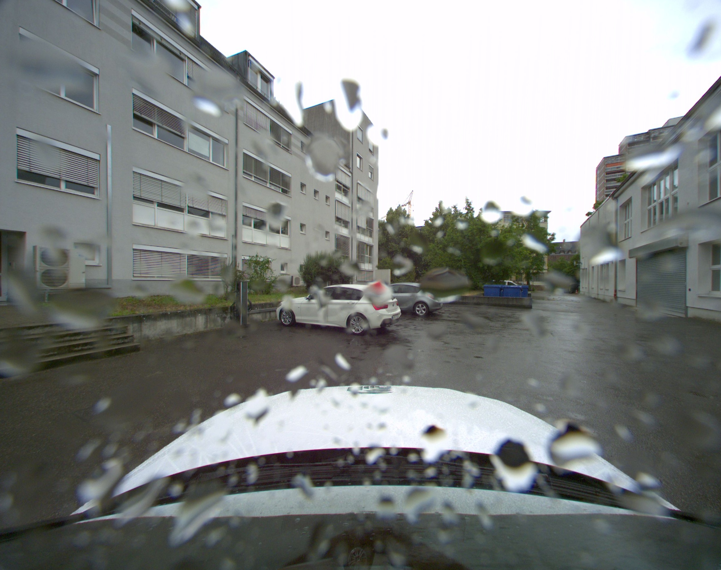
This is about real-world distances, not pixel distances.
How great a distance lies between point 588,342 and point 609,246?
915 inches

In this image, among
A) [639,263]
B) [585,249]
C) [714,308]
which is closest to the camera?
[714,308]

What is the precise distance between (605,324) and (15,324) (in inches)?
627

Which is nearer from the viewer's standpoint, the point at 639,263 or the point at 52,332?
the point at 52,332

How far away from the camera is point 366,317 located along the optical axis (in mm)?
7697

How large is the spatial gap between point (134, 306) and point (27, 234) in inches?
175

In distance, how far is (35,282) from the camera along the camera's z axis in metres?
8.46

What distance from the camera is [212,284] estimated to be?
13.9m

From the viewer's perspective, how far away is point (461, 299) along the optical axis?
54.5 ft

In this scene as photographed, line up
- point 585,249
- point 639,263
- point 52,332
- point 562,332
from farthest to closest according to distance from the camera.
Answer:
1. point 585,249
2. point 639,263
3. point 562,332
4. point 52,332

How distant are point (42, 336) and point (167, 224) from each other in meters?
8.65

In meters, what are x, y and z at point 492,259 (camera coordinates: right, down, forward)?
(11.27, -2.12, 23.96)

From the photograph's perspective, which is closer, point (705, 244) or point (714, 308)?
point (714, 308)

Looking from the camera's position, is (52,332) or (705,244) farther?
(705,244)

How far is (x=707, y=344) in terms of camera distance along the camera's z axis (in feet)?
21.7

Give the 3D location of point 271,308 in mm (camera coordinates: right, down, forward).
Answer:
(-3566, 931, 10237)

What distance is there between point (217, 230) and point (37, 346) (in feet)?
34.3

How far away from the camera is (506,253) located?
2541cm

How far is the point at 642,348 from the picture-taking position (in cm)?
621

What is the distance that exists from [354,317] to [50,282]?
9.57 m

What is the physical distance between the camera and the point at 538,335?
301 inches

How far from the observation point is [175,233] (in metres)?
12.3

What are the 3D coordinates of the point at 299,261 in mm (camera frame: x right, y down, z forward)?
(-4924, -1634, 20175)
